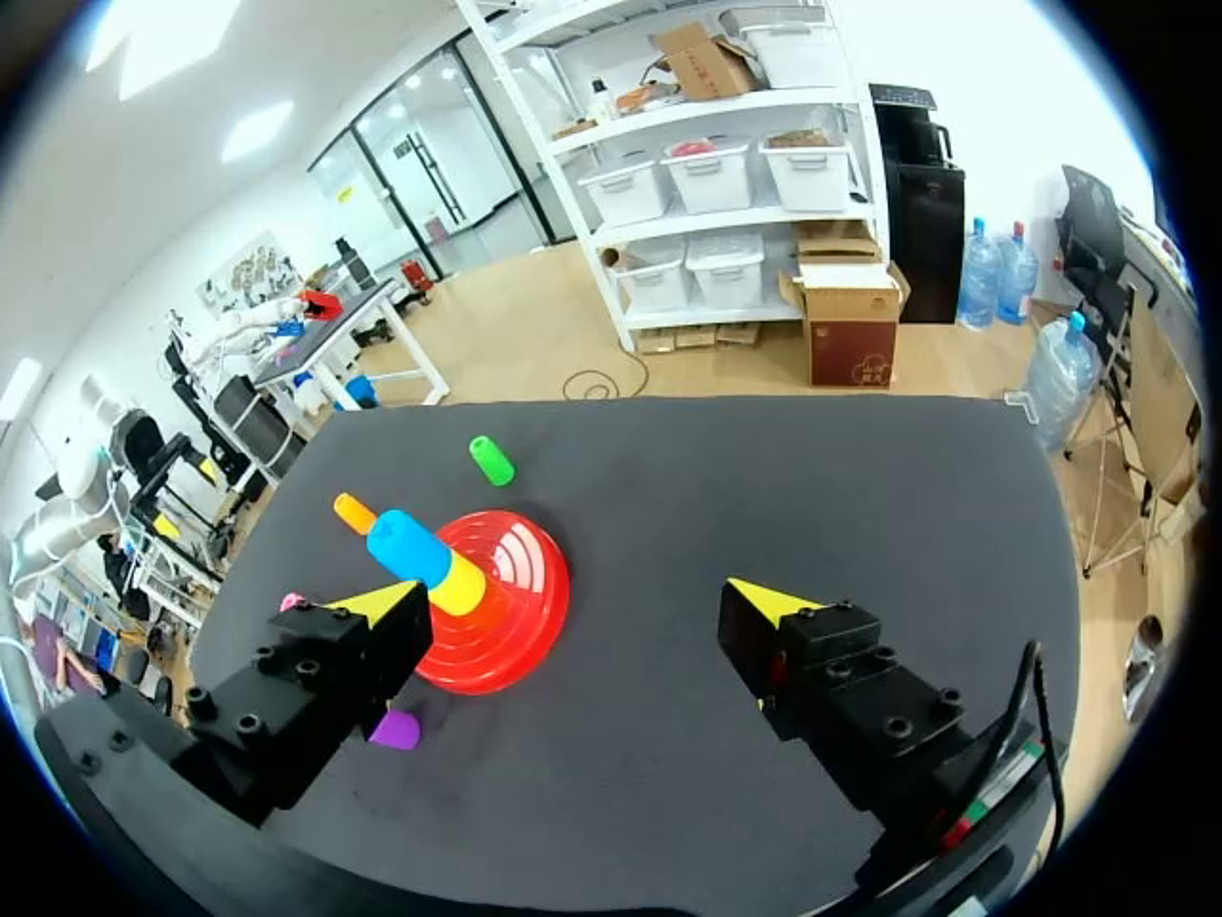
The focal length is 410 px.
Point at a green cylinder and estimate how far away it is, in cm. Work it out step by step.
Location: (493, 463)
Endpoints: (474, 438), (508, 481)
Apparent size = √((508 - 474)² + (481 - 438)²) = 55 px
True size ≈ 5.8 cm
Distance = focal length · true size / apparent size = 410 · 5.8 / 55 = 43.2 cm
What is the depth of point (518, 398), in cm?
193.9
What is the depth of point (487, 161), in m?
3.152
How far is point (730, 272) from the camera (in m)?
1.346
